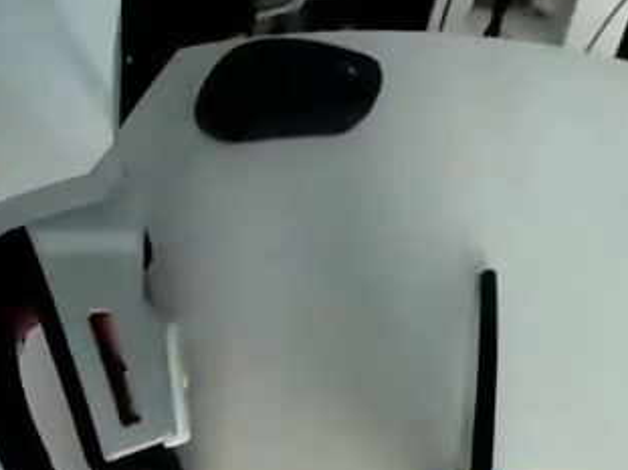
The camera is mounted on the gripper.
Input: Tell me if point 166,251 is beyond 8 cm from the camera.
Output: yep
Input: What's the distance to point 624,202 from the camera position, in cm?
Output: Point 624,202 has a depth from the camera of 15.9 cm.
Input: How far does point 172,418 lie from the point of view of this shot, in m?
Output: The z-distance from the camera to point 172,418 is 0.099 m.
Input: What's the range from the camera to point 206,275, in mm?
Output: Point 206,275 lies at roughly 172 mm from the camera.
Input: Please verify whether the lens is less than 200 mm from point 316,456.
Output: yep
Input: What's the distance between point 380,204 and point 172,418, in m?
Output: The direct distance between point 380,204 and point 172,418 works out to 0.118 m.
